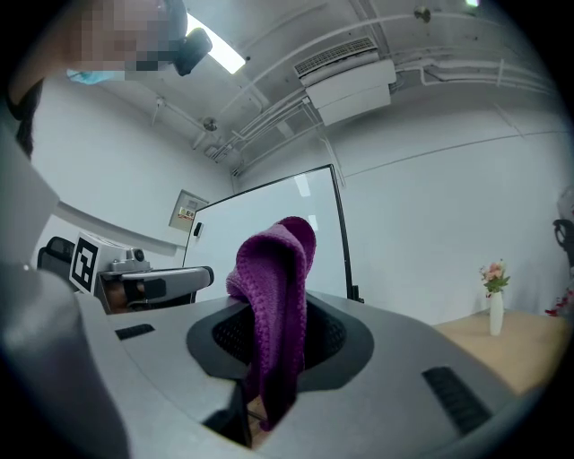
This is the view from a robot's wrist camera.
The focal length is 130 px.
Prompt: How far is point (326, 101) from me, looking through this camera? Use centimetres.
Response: Roughly 114.0 centimetres.

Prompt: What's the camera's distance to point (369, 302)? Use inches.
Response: 35.1 inches, roughly.

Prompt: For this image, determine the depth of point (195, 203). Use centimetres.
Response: Roughly 179.4 centimetres from the viewpoint.

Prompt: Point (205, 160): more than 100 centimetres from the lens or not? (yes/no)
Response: yes

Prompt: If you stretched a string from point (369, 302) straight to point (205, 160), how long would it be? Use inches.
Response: Estimated: 114.6 inches.

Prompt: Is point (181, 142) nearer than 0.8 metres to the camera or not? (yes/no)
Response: no

